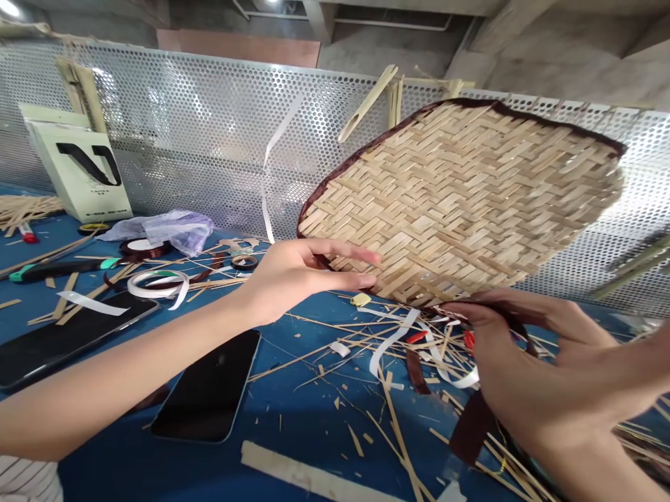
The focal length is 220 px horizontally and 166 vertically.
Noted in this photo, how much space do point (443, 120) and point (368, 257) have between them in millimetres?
164

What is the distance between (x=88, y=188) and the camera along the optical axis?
0.467 meters

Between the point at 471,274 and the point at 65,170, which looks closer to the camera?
the point at 471,274

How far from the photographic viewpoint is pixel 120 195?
1.762 feet

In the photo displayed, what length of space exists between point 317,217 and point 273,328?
10.13 inches

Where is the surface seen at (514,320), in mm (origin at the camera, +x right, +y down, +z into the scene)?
(119, 62, 168)

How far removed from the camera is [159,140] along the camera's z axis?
7.370 feet

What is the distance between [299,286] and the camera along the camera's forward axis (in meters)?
0.147

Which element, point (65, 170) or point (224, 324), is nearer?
point (224, 324)

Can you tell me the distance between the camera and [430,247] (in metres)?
0.185

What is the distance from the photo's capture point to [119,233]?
18.46 inches

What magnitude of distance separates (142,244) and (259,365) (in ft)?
1.440

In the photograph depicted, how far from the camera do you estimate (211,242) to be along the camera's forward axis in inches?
22.41

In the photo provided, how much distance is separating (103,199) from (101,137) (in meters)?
0.198

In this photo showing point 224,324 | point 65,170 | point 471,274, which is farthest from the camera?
point 65,170

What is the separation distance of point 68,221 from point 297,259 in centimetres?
82.6

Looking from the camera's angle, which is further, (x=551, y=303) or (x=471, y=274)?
(x=471, y=274)

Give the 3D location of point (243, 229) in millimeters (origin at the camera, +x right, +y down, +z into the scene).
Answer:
(-289, -90, 654)

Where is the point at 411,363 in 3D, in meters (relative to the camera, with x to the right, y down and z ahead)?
(0.108, 0.220, 0.344)

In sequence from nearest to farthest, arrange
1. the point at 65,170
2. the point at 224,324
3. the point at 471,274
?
the point at 224,324, the point at 471,274, the point at 65,170

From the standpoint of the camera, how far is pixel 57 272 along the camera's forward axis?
0.326 metres

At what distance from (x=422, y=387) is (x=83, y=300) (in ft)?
1.687

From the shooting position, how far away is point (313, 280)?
15.0 centimetres
